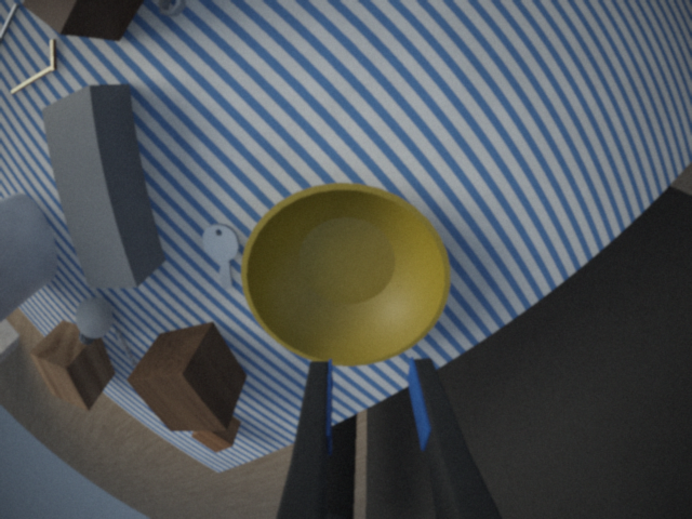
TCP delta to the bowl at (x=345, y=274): Left: 0.009 m, up: 0.001 m, forward: 0.073 m
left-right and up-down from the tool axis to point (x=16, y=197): Left: 0.261 m, up: 0.060 m
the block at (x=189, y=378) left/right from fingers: Left: 0.098 m
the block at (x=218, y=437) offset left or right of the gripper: Left: 0.110 m
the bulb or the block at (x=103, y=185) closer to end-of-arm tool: The block
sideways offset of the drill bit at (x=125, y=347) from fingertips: Left: 0.186 m
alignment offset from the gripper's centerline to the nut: Left: 0.096 m, up: 0.150 m
